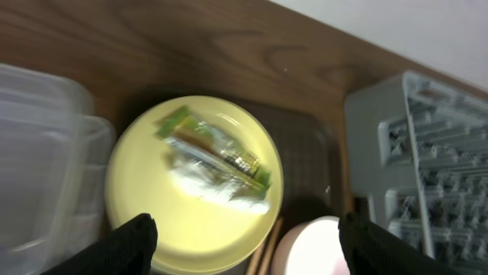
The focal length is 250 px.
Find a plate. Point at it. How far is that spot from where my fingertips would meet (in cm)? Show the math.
Where the fingertips would meet: at (243, 225), depth ≈ 9.5 cm
Plate: at (210, 235), depth ≈ 26.8 cm
Forward = object depth - fingertip depth = 26.8 - 9.5 = 17.3 cm
Right of the fingertips ≈ -3.7 cm
Down from the fingertips ≈ 7.2 cm
Distance = √(forward² + right² + down²) = √(17.3² + (-3.7)² + 7.2²) = 19.1 cm
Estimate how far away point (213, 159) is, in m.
0.263
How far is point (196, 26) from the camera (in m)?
0.323
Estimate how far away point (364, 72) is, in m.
0.461
